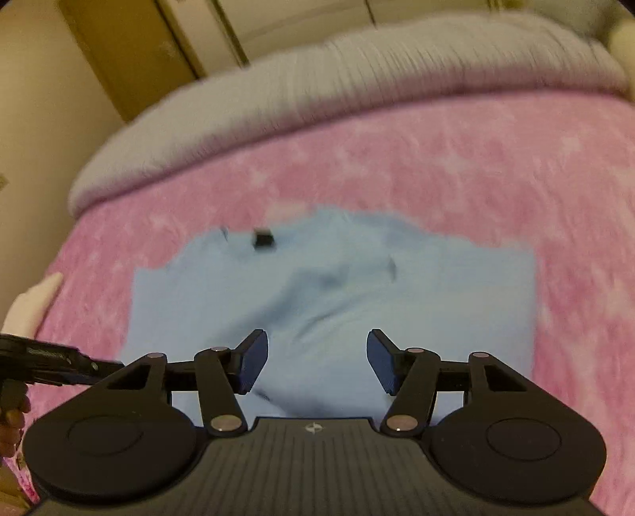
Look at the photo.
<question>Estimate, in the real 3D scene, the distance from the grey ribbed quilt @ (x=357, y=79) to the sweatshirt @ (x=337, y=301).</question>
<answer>504 mm</answer>
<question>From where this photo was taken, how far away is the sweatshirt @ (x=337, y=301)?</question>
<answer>317 mm</answer>
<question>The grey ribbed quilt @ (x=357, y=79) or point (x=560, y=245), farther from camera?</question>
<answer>The grey ribbed quilt @ (x=357, y=79)</answer>
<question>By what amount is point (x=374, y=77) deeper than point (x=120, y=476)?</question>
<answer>497 mm</answer>
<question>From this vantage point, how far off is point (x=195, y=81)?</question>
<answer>1654 mm</answer>
